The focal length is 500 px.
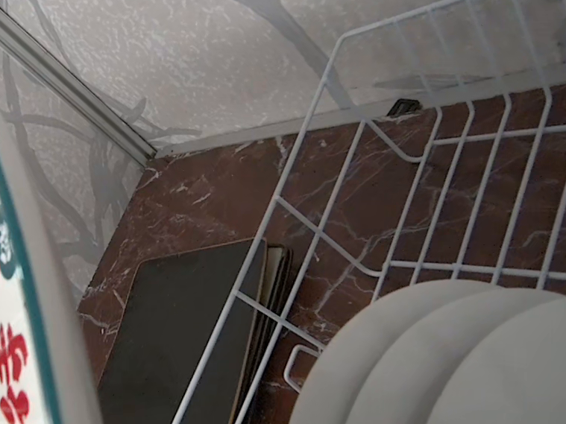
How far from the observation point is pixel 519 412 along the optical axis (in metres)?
0.21

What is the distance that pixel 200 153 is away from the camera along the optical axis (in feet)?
2.50

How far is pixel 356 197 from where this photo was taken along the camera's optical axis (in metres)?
0.55

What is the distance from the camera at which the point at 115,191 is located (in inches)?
34.07

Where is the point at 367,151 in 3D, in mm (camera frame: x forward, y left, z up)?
(577, -76, 57)

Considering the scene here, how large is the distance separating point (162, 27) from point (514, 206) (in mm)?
419

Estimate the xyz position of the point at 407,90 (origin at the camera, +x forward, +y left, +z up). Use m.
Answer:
(0.613, -0.118, 0.119)

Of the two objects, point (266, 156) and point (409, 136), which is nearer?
point (409, 136)

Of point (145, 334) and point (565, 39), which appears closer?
point (565, 39)

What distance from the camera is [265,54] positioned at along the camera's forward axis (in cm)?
62.9

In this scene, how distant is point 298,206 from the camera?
588 mm

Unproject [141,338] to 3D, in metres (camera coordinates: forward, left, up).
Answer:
(0.550, 0.156, -0.135)

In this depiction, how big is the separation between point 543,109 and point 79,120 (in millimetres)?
623

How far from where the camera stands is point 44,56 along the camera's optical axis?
2.427ft

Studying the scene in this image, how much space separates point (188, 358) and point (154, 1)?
15.54 inches

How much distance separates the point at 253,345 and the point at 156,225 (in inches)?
12.75

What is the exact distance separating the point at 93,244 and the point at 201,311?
39.5 centimetres

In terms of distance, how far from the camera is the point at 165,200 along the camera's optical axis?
2.474 feet

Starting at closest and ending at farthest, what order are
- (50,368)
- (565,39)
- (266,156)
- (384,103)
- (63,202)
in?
(50,368) < (565,39) < (384,103) < (266,156) < (63,202)

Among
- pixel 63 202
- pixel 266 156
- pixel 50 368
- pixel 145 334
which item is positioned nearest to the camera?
pixel 50 368

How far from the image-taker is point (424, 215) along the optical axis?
496 mm

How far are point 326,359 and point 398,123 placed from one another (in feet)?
1.22

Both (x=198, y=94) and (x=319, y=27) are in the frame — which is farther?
(x=198, y=94)
